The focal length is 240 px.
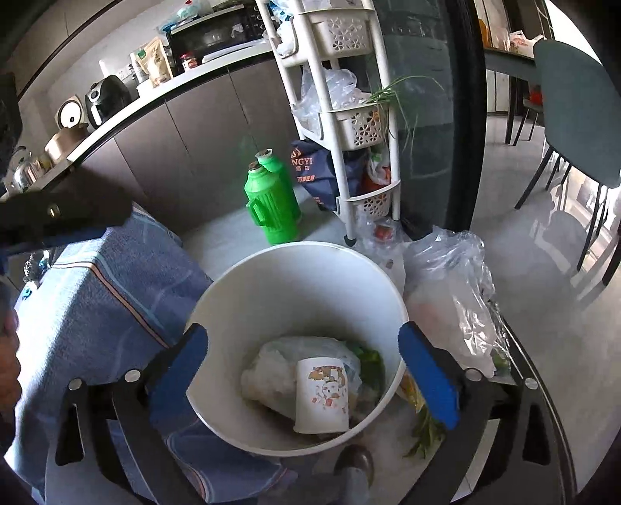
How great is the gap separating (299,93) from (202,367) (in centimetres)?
90.6

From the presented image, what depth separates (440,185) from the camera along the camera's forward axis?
1.821ft

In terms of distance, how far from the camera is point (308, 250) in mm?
239

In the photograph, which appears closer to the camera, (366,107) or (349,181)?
(366,107)

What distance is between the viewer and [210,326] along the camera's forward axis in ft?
0.737

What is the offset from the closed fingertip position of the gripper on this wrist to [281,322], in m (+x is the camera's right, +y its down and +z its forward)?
(-0.032, 0.045, 0.179)

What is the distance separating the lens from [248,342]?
0.911 feet

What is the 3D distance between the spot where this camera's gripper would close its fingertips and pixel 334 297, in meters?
0.147

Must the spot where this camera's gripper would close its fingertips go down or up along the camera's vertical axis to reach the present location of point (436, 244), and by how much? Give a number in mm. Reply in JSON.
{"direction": "up", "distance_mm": 80}

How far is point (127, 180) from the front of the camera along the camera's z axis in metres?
0.877

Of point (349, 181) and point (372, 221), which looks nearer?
point (349, 181)

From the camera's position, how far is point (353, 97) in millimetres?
604

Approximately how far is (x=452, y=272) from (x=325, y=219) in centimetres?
63.2

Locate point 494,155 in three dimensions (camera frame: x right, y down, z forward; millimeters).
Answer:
(1354, -754, 1159)

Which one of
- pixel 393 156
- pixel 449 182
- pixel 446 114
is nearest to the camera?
pixel 446 114

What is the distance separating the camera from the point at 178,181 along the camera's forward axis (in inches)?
38.71

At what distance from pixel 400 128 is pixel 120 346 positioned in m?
0.783

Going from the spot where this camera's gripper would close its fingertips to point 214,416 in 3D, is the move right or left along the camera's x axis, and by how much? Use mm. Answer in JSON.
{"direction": "left", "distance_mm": 74}

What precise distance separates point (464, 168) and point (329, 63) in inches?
19.87

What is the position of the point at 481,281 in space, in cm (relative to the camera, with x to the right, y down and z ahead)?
(42.0, 4.7, 45.0)

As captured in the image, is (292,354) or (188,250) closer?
(292,354)

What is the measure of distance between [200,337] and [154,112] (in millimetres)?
1115

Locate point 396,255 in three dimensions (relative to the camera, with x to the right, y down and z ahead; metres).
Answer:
(0.248, -0.016, 0.609)

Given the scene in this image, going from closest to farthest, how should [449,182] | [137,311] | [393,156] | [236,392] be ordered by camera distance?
[137,311] → [236,392] → [449,182] → [393,156]

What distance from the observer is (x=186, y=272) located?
30.7 cm

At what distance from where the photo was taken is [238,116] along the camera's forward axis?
0.882m

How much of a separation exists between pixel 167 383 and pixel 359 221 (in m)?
0.786
